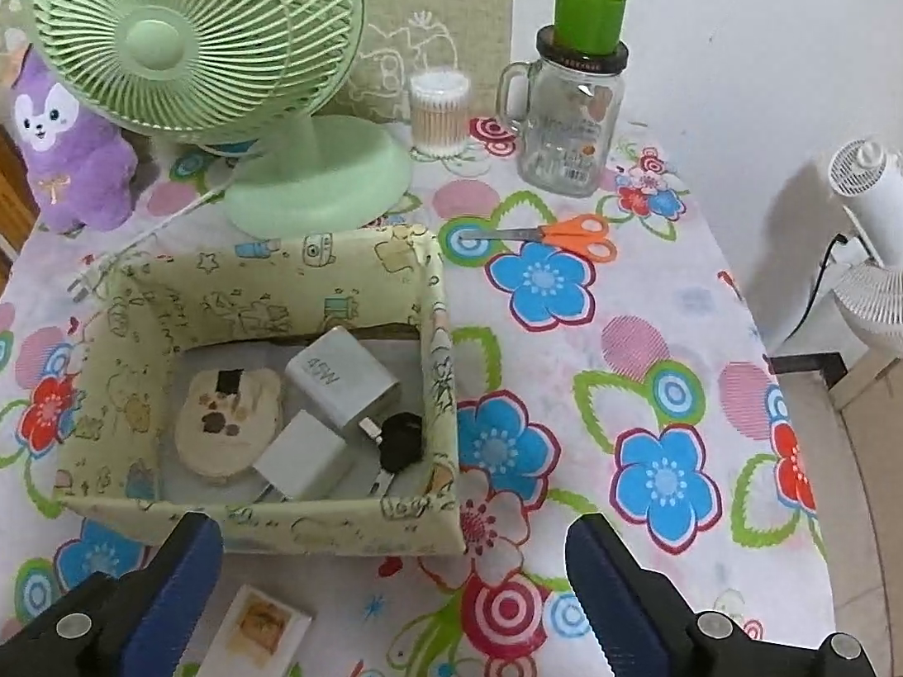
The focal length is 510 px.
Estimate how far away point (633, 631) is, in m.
0.078
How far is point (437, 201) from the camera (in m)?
0.418
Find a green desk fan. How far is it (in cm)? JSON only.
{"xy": [199, 44], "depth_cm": 20.9}
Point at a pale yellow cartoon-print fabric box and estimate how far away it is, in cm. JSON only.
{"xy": [265, 531], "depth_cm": 21.2}
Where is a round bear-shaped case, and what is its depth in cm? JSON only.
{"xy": [228, 422], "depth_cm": 31.0}
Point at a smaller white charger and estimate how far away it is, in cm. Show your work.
Position in the image: (302, 461)
Opposite edges: (278, 492), (331, 430)
Apparent size = √((331 − 278)² + (492 − 430)²) = 82 px
Physical size ≈ 4.6 cm
Depth = focal length × physical size / apparent size = 510 × 4.6 / 82 = 28.6 cm
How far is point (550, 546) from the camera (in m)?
0.276
